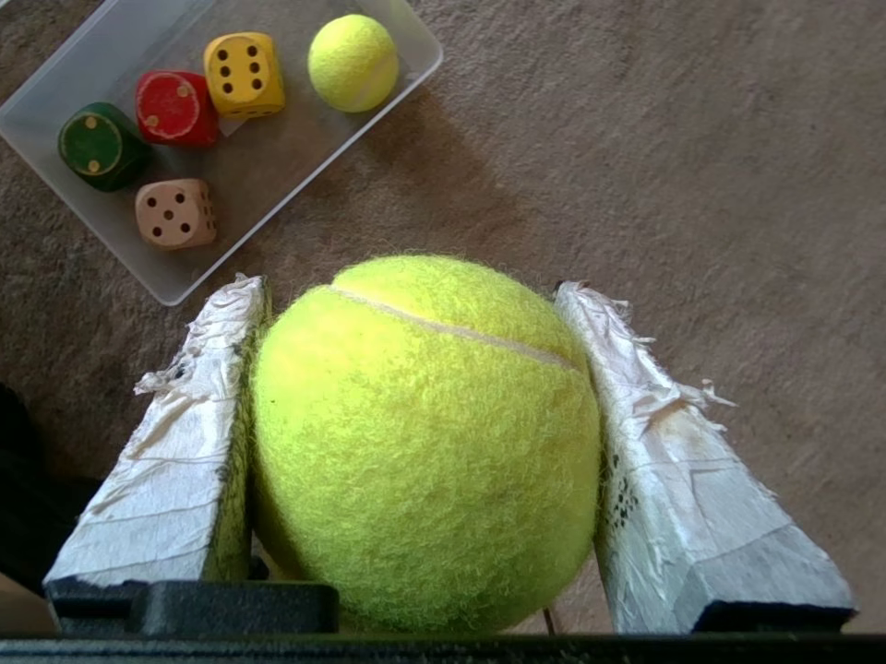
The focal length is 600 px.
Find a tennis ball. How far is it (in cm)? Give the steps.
Pixel: (353, 49)
Endpoints: (309, 70), (397, 57)
Size in the image = √((397 - 309)² + (70 - 57)²) = 89 px
Real size ≈ 6.3 cm
Depth = focal length × real size / size in the image = 600 × 6.3 / 89 = 42.5 cm
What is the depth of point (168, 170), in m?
0.472
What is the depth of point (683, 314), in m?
0.502
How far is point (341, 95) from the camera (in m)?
0.426
